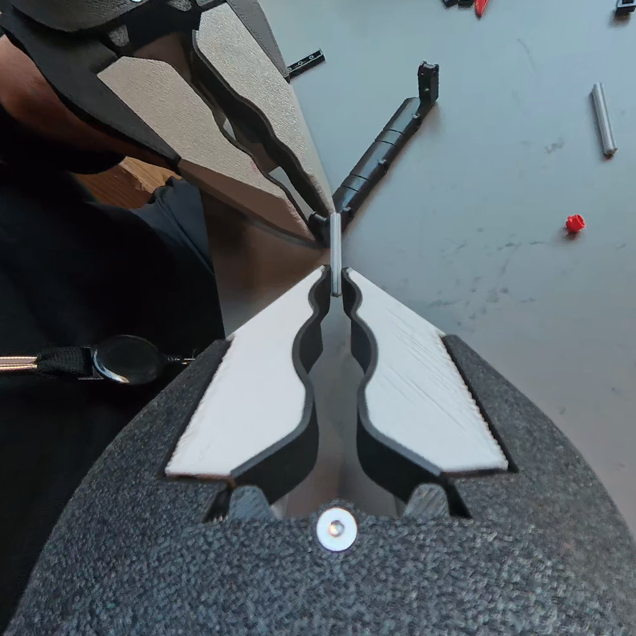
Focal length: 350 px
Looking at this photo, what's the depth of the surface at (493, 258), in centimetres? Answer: 15.0 centimetres
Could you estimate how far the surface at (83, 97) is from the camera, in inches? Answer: 5.2 inches
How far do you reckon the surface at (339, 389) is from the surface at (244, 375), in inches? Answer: 3.1 inches
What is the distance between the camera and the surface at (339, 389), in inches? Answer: 6.2 inches
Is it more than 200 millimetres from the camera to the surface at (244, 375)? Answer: No
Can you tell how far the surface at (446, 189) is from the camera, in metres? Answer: 0.168 metres
